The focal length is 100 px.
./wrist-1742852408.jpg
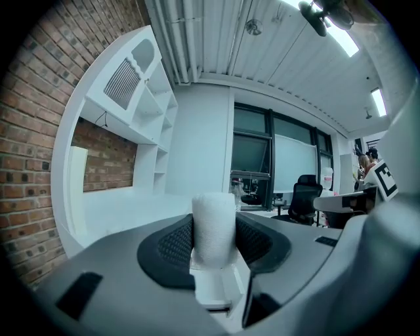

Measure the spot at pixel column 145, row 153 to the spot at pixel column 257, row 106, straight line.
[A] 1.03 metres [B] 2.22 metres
[B]
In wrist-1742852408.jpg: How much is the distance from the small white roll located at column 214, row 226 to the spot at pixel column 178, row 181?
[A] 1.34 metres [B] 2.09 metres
[A]
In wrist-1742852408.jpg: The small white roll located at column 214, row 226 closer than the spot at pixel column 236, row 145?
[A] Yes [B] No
[A]
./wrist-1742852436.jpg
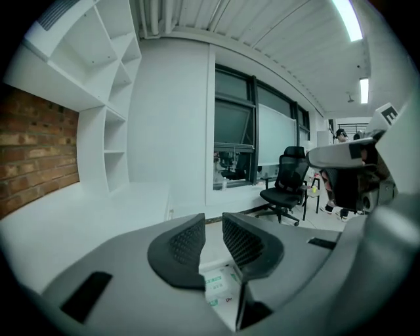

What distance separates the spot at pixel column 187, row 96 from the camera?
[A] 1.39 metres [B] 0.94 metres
[B]
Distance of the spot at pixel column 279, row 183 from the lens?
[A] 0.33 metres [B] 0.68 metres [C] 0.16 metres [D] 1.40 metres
[D]
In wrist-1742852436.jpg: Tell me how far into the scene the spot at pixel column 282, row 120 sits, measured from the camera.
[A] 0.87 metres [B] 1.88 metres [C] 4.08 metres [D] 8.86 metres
[B]
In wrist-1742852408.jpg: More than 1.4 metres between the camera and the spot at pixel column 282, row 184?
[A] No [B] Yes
[B]
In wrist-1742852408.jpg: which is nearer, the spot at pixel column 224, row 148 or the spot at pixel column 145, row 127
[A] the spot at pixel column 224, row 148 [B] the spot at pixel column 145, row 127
[B]
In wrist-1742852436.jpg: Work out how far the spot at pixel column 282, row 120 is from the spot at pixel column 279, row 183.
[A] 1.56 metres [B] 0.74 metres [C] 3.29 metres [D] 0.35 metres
[A]
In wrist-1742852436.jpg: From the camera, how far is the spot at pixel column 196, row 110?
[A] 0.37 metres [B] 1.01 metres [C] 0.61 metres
[B]
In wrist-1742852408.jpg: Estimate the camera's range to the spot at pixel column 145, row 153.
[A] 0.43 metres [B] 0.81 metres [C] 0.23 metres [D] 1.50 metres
[B]
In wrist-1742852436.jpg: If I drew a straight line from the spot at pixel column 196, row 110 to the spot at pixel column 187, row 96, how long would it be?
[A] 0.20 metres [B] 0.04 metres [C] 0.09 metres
[A]
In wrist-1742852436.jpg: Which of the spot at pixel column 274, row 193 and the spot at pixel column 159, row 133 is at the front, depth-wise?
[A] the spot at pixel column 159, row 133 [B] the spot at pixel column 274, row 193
[A]
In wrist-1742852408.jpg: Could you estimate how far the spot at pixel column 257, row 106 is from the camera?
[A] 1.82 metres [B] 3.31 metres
[A]
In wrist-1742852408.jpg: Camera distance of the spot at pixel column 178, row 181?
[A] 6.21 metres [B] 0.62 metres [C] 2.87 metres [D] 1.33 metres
[D]
